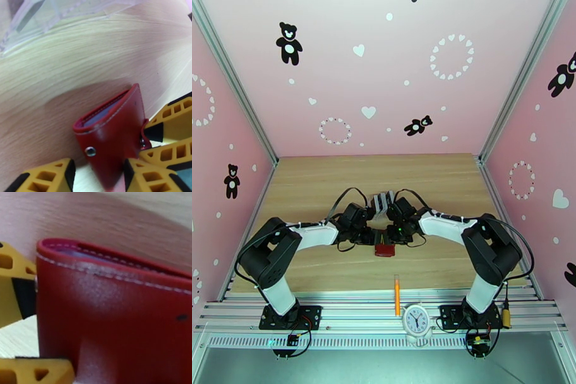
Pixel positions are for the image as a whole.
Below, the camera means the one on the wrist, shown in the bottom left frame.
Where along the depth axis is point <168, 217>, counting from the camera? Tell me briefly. 8.0 cm, roughly.
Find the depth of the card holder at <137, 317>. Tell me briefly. That's 7.8 cm.
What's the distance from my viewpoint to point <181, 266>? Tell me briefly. 8.2 cm or so.
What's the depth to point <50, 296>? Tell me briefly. The camera is 9.1 cm from point <50, 296>.
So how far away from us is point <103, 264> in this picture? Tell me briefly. I'd say 7.7 cm.
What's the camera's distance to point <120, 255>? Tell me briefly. Approximately 9.0 cm.
